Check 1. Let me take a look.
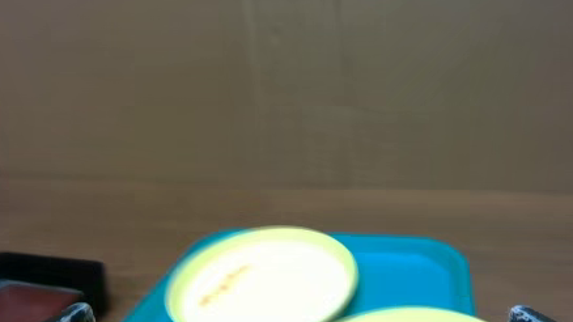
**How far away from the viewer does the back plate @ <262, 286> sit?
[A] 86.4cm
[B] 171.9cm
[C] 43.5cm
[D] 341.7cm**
C

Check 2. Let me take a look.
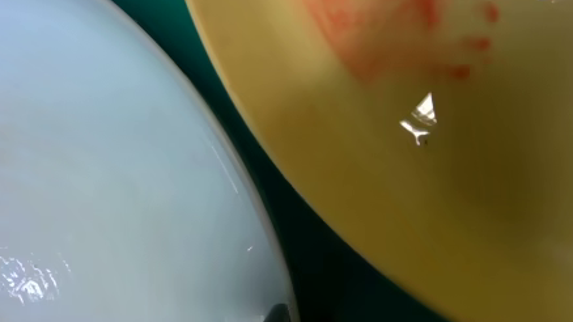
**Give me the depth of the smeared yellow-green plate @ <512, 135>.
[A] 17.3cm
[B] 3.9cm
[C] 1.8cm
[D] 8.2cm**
D

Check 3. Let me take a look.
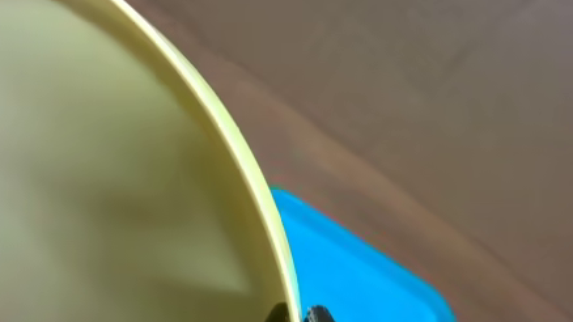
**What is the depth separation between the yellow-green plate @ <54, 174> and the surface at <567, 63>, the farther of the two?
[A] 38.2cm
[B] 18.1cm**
A

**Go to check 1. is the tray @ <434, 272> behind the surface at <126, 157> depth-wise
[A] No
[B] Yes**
A

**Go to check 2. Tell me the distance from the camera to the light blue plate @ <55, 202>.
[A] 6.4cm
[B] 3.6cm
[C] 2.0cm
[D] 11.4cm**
D

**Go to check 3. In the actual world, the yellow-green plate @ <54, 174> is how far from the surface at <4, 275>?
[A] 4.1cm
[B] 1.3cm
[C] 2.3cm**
A

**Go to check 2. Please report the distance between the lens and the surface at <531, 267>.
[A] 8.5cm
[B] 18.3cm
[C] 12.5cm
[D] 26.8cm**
A

